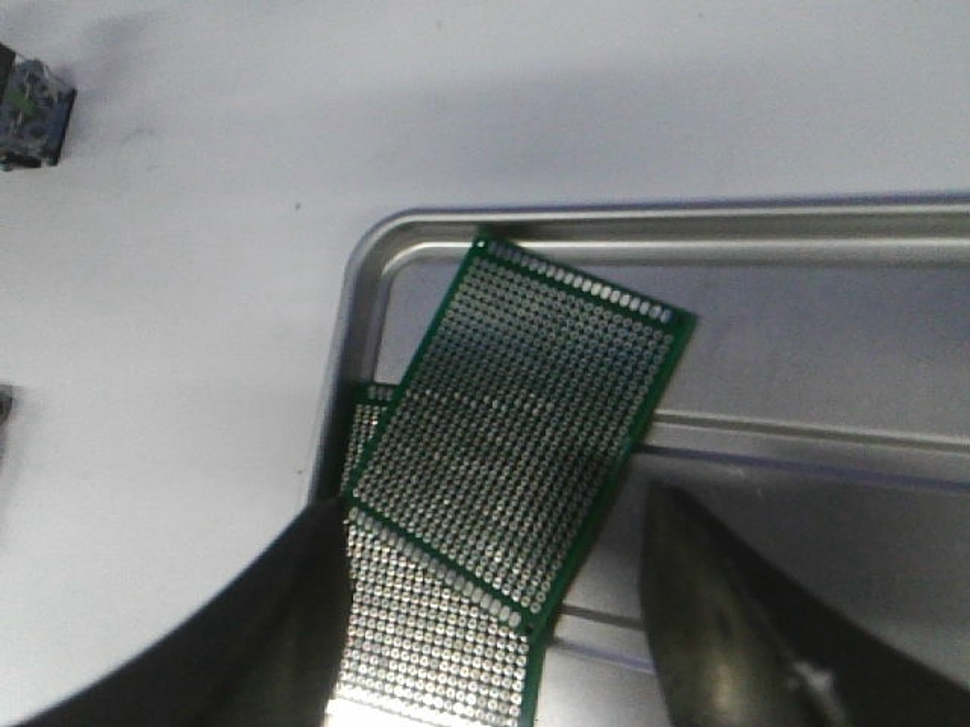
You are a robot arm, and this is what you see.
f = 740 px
L/R of the tray seen at [910, 227] w.r.t. gripper = Right.
forward reach from the fingertips to the tray seen at [910, 227] = 2.4 in.
vertical error from the gripper axis to the tray seen at [910, 227], wrist view = Up by 1.5 in.
